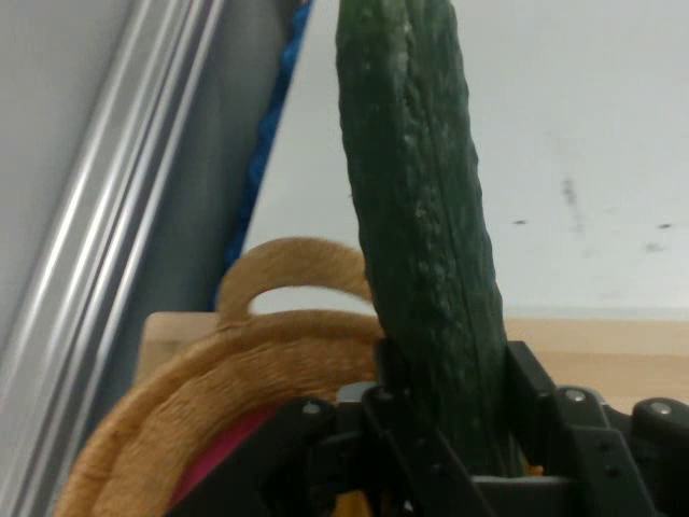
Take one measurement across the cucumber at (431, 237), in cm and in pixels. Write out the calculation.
Real size ≈ 3.0 cm
Opposite edges: (362, 248), (485, 229)
Size in pixels = √((485 - 362)² + (248 - 229)²) = 124 px
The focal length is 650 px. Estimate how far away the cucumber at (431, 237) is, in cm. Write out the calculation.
Distance from the camera = focal length · real size / size in pixels = 650 · 3.0 / 124 = 15.7 cm
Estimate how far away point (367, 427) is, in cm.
12.9
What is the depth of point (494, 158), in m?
0.46
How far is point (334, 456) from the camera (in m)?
0.13
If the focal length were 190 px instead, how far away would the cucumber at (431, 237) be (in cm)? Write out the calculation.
Distance from the camera = focal length · real size / size in pixels = 190 · 3.0 / 124 = 4.6 cm
